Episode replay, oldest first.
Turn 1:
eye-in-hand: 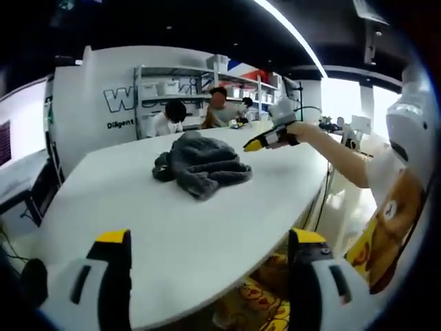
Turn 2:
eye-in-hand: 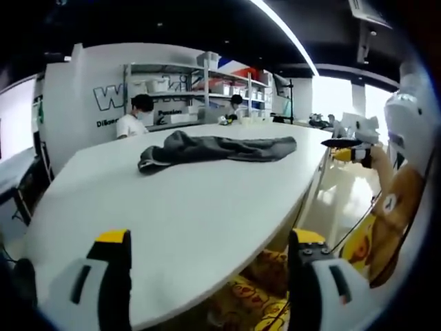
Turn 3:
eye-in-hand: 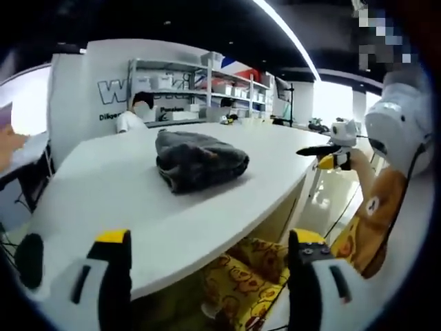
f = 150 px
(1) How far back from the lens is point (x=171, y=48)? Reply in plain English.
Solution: The camera's distance to point (x=171, y=48) comes out to 270.0 cm.
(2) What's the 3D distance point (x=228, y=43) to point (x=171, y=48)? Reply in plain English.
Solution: Straight-line distance, point (x=228, y=43) to point (x=171, y=48): 175.2 cm.
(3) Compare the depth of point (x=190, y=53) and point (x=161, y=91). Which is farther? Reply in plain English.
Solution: Of point (x=190, y=53) and point (x=161, y=91), the one sitting further away is point (x=190, y=53).
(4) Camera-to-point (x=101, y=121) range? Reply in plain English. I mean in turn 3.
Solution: From where the picture was taken, point (x=101, y=121) is about 221.1 cm away.
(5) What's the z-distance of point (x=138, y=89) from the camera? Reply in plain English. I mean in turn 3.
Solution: Point (x=138, y=89) appears at a camera distance of 209.3 cm.
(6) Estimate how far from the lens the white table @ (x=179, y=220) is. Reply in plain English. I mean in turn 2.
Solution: The distance between the lens and the white table @ (x=179, y=220) is 20.7 cm.
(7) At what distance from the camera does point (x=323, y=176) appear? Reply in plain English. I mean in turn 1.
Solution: The distance between the lens and point (x=323, y=176) is 36.0 cm.
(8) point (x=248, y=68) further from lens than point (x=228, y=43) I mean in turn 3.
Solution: yes
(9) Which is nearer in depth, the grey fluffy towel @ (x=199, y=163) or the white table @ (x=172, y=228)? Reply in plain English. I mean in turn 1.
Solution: Looking at the grey fluffy towel @ (x=199, y=163) and the white table @ (x=172, y=228), the camera sits closer to the white table.
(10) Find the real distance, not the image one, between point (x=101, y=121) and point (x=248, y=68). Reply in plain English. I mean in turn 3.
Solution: The real-world distance between point (x=101, y=121) and point (x=248, y=68) is approximately 521.3 cm.
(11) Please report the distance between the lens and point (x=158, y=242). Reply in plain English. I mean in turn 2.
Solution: The estimated depth of point (x=158, y=242) from the camera is 16.4 cm.
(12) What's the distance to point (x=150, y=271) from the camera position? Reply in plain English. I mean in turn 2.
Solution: From the lens, point (x=150, y=271) is about 12.0 cm away.
